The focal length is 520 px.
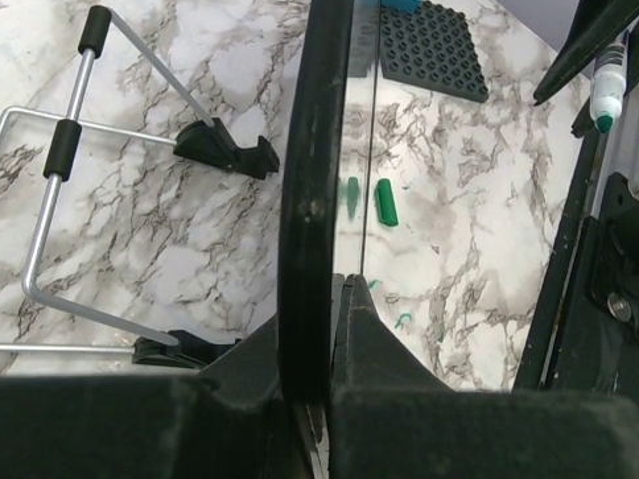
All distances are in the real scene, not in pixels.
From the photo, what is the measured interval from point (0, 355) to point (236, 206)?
16.8cm

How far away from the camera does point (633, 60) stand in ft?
0.55

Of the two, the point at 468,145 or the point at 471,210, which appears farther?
the point at 468,145

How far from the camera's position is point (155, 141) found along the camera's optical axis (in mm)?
361

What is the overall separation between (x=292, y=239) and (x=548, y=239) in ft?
1.60

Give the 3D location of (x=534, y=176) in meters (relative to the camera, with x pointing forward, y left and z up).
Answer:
(0.535, -0.229, 0.068)

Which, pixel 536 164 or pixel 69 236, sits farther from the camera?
pixel 536 164

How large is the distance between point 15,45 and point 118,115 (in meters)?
0.08

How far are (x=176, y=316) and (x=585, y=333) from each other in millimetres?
363

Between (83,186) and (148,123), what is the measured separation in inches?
2.69

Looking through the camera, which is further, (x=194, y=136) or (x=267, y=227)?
(x=267, y=227)

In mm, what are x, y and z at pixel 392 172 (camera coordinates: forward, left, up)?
(454, -65, 60)

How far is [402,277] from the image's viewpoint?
41.0 cm

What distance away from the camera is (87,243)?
0.33 m

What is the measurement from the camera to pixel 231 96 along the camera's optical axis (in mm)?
411

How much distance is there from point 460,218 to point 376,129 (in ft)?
0.36

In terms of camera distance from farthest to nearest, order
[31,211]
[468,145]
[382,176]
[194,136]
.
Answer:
[468,145] > [382,176] > [194,136] > [31,211]

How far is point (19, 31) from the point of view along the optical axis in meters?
0.37

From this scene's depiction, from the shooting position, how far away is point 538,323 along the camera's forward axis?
449 millimetres

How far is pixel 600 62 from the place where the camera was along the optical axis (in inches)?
6.81

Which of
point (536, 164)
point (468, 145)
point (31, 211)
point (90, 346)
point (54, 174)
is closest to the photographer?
point (54, 174)

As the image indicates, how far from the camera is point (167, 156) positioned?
37.2cm

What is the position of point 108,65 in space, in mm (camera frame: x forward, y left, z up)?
(385, 155, 129)
